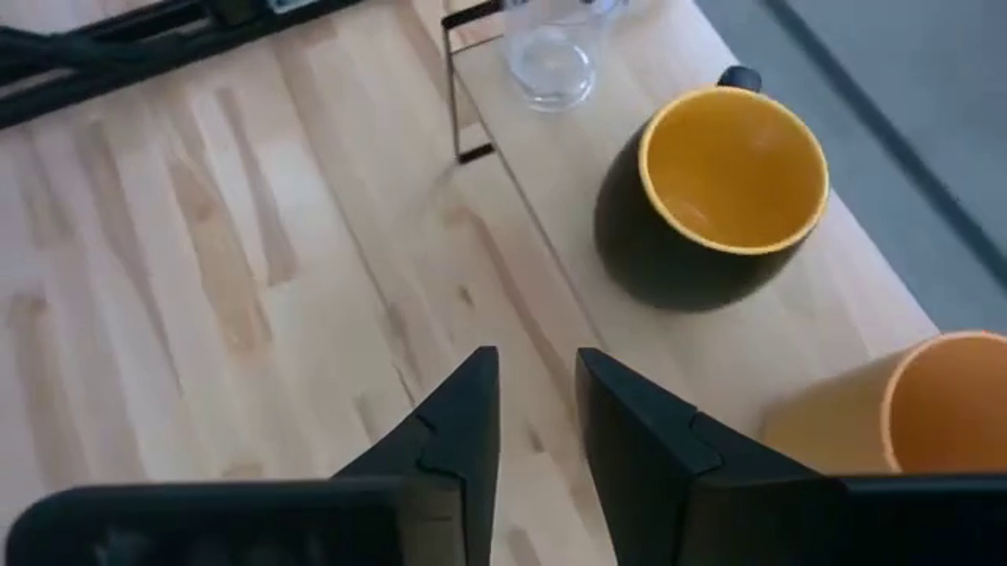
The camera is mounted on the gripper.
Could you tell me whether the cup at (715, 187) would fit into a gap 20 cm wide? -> yes
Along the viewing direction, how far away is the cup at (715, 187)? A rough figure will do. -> 29 cm
